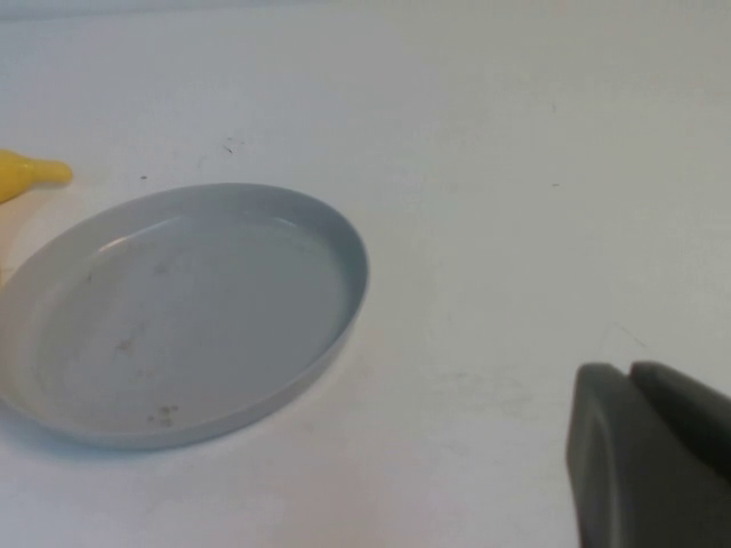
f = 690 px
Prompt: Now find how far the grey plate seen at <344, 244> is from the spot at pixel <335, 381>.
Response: 9.0 centimetres

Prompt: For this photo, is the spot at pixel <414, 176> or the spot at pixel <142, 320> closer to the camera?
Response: the spot at pixel <142, 320>

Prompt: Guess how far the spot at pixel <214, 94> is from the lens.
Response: 56.5 centimetres

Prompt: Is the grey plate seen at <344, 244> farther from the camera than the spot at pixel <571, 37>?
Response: no

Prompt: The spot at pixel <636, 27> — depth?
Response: 58.5 centimetres

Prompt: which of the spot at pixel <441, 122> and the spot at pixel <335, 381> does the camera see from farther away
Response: the spot at pixel <441, 122>

